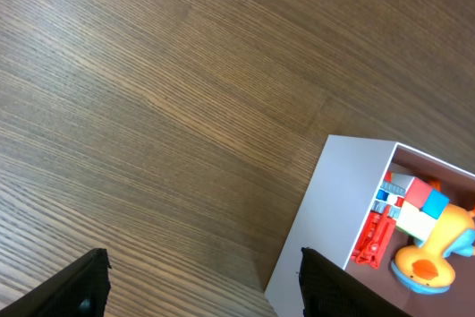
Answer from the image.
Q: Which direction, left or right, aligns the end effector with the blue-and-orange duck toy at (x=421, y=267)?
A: Right!
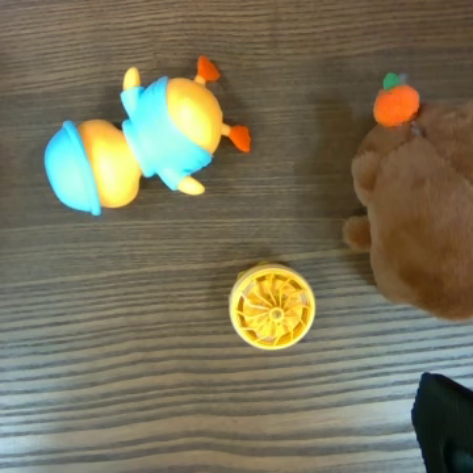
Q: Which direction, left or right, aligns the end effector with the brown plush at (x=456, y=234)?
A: Right!
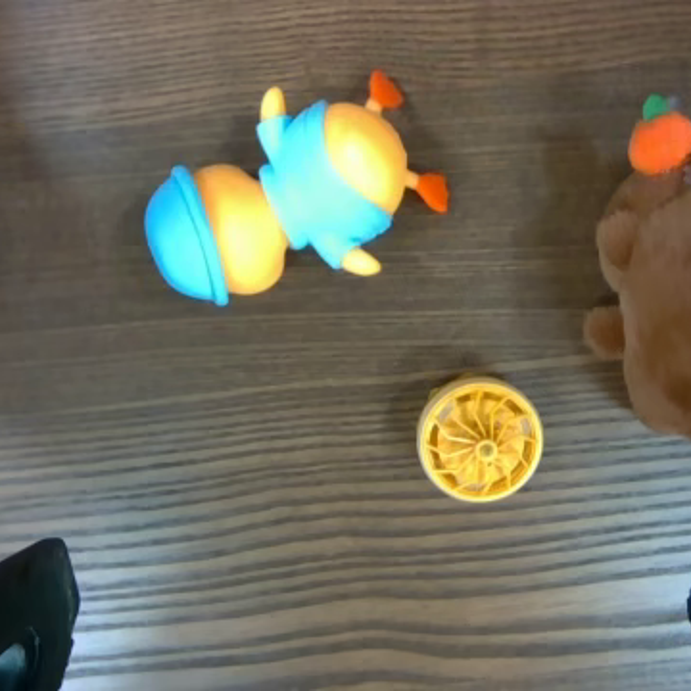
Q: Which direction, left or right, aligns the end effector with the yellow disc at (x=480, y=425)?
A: Right!
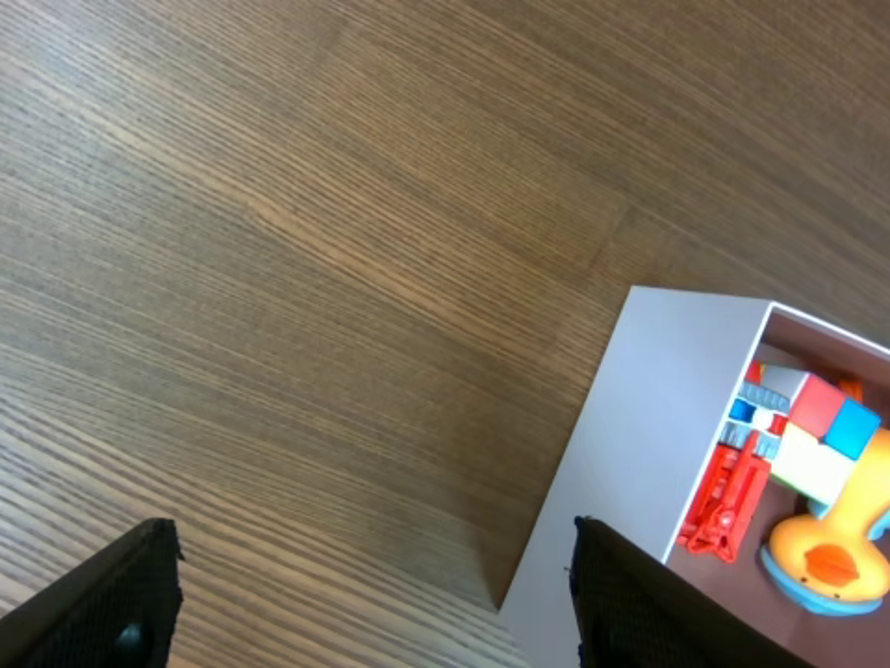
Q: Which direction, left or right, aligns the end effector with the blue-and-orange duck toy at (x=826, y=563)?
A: Right!
